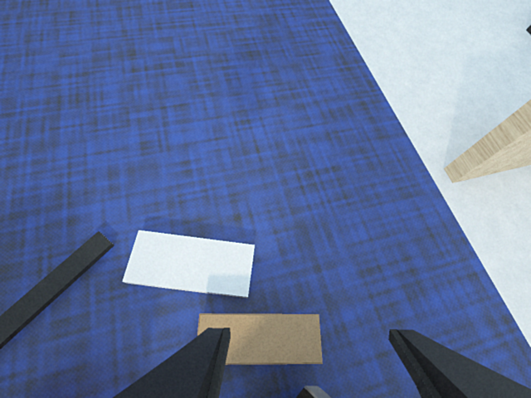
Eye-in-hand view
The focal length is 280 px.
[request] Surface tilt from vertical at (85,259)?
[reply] approx. 90 degrees
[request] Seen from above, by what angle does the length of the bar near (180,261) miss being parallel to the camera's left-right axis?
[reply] approx. 6 degrees
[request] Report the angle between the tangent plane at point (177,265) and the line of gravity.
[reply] approx. 90 degrees
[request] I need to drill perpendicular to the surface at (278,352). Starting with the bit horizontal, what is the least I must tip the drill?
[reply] approx. 90 degrees
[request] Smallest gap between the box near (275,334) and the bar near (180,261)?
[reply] approx. 0.011 metres
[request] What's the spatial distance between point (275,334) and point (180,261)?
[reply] approx. 0.075 metres
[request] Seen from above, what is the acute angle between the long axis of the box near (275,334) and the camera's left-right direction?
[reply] approx. 0 degrees
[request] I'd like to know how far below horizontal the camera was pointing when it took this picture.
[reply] approx. 65 degrees
